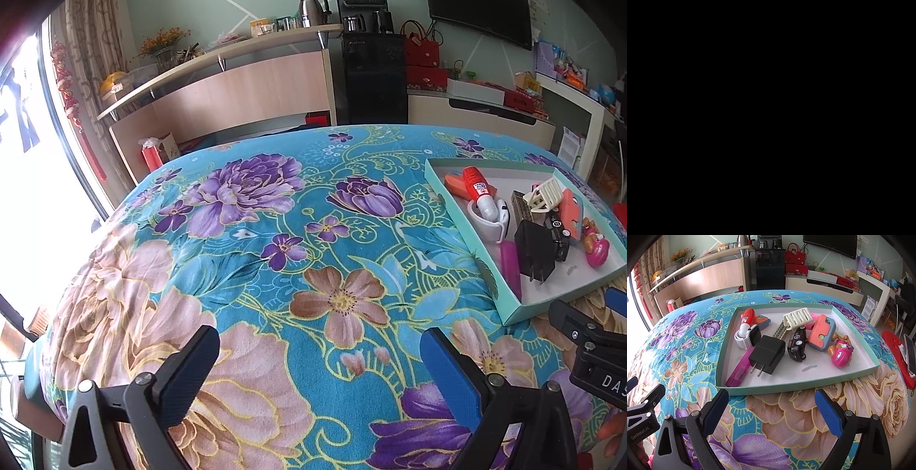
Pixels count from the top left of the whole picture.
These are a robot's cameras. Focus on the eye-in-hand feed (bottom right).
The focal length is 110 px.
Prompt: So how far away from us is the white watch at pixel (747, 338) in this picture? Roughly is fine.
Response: Roughly 0.18 meters from the viewpoint.

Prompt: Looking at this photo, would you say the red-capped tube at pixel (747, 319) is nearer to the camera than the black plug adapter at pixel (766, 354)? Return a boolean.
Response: False

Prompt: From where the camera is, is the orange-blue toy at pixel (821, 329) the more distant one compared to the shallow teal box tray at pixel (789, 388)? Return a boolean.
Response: True

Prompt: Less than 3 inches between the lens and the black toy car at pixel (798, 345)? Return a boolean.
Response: False

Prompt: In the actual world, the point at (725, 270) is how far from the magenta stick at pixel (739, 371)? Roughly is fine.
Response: I'd say 1.50 meters.

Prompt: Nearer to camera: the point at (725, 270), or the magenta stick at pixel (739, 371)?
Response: The magenta stick at pixel (739, 371) is in front.

